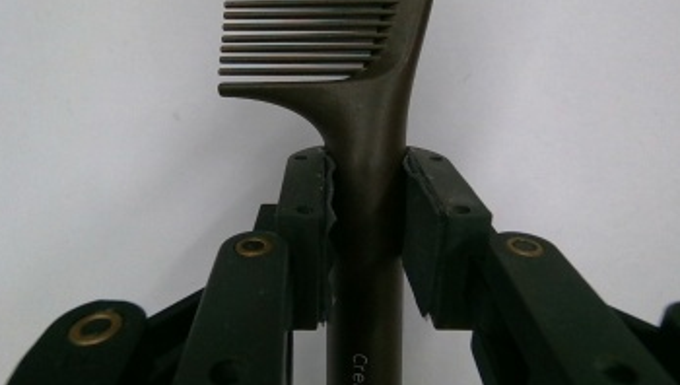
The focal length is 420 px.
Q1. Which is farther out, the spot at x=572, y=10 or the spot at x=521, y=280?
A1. spot at x=572, y=10

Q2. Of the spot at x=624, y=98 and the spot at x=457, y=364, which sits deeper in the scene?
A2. spot at x=624, y=98

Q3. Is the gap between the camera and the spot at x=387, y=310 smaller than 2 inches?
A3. no

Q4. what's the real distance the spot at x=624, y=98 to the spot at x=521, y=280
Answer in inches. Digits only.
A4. 5.2

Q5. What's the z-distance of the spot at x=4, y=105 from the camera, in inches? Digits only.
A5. 6.2

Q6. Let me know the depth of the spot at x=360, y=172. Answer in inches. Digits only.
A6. 3.7

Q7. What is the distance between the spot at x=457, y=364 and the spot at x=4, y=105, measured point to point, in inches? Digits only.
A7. 7.4

